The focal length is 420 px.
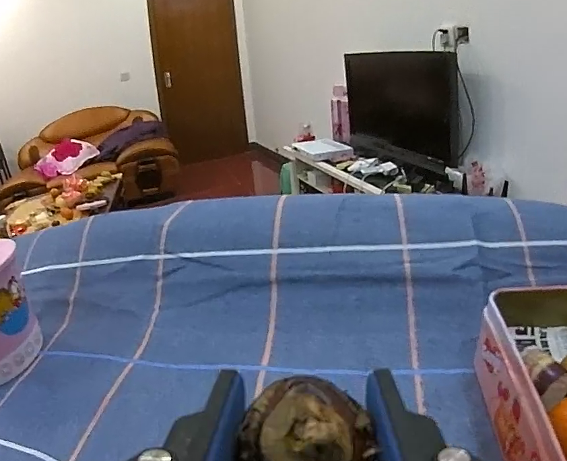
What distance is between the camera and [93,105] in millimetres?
3727

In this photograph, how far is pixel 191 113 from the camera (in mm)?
4146

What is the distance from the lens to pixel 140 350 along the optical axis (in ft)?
0.856

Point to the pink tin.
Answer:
(517, 424)

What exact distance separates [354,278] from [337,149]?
1.903 metres

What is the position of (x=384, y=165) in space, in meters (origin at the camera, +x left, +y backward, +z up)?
(-0.433, -1.744, 0.288)

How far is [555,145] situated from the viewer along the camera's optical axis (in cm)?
112.0

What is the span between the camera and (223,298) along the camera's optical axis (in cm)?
28.7

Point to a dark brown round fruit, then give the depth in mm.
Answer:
(306, 455), 87 mm

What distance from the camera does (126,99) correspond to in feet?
12.612

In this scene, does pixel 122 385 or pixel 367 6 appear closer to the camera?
pixel 122 385

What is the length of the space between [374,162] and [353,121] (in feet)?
1.110

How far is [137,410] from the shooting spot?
210 mm

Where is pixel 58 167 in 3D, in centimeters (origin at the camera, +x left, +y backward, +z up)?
(180.1, -293.3, 54.6)

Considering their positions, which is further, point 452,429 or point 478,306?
point 478,306

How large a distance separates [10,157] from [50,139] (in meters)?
0.680

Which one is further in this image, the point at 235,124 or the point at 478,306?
the point at 235,124

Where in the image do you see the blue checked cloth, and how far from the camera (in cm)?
(248, 303), 28.1 cm

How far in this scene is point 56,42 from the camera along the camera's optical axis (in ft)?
11.076

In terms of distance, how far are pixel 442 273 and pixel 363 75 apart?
5.913ft
